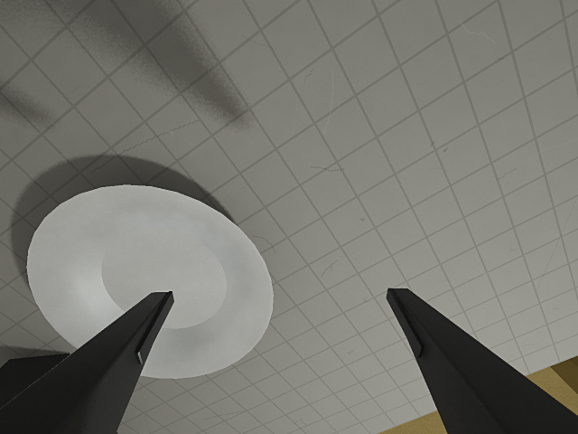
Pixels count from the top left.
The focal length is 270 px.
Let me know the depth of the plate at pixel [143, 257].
Around 18.6 centimetres.

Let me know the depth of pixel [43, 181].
Around 16.8 centimetres.

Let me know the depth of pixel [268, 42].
Around 14.2 centimetres.

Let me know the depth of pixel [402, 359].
Around 23.9 centimetres.

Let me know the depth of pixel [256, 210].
Around 17.9 centimetres.

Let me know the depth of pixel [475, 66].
Around 14.9 centimetres.

